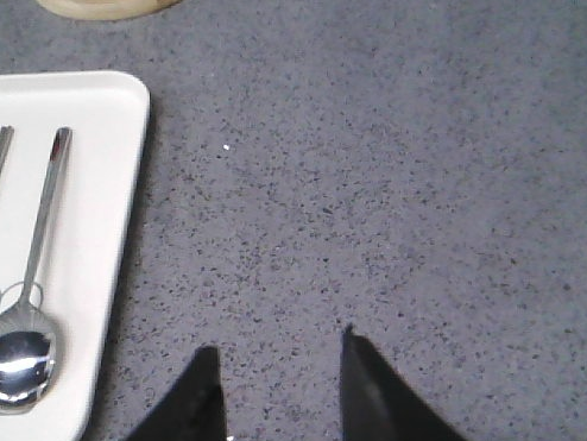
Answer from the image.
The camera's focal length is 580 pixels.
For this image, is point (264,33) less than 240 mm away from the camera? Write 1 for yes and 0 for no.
0
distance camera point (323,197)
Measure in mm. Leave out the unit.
336
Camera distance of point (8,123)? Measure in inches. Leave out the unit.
15.0
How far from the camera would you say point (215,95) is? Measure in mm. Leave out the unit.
395
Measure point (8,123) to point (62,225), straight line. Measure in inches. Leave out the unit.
4.0
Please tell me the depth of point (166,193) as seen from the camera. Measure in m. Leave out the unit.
0.341
